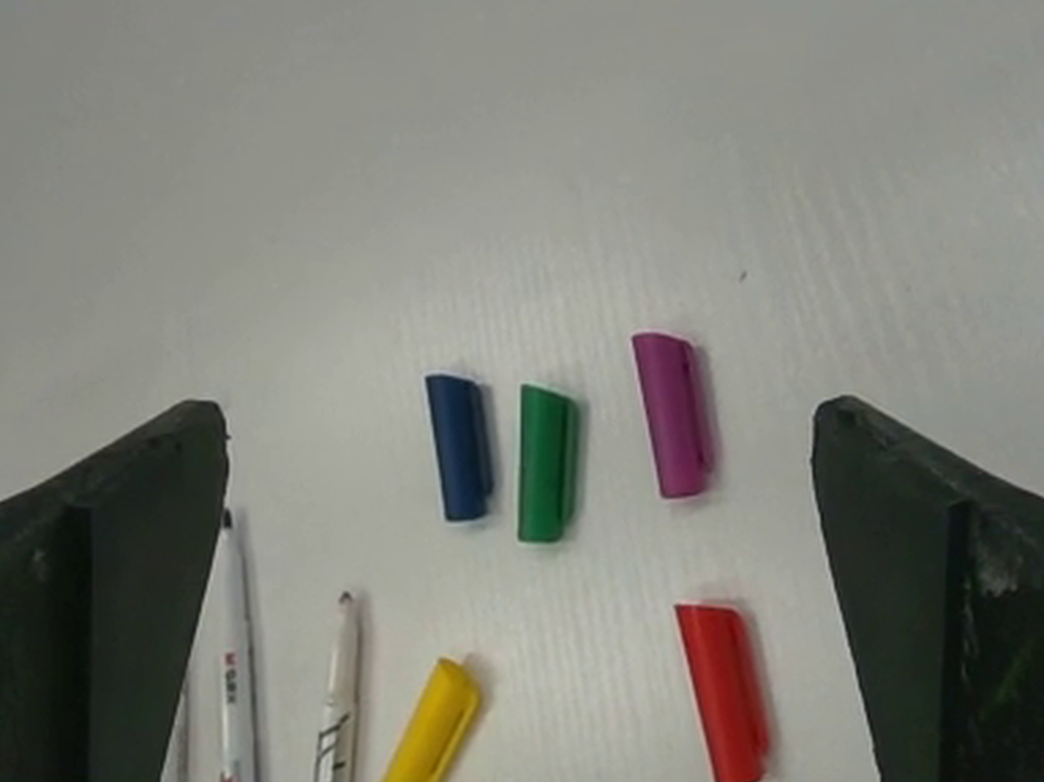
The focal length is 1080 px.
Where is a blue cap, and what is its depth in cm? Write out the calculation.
Location: (456, 401)
Edge pixels: (452, 377), (472, 520)
Apparent size = √((472 − 452)² + (520 − 377)²) = 144 px
Actual size ≈ 4.0 cm
Distance = focal length × actual size ÷ apparent size = 1080 × 4.0 ÷ 144 = 30.0 cm
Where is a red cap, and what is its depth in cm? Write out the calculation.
Location: (715, 636)
Edge pixels: (695, 700), (759, 685)
Apparent size = √((759 − 695)² + (700 − 685)²) = 66 px
Actual size ≈ 1.6 cm
Distance = focal length × actual size ÷ apparent size = 1080 × 1.6 ÷ 66 = 26.2 cm
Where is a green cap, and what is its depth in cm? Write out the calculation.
Location: (546, 415)
Edge pixels: (545, 541), (550, 391)
Apparent size = √((550 − 545)² + (541 − 391)²) = 150 px
Actual size ≈ 3.9 cm
Distance = focal length × actual size ÷ apparent size = 1080 × 3.9 ÷ 150 = 28.1 cm
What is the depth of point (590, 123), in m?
0.304
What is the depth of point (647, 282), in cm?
28.5
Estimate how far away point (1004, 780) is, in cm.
9.1
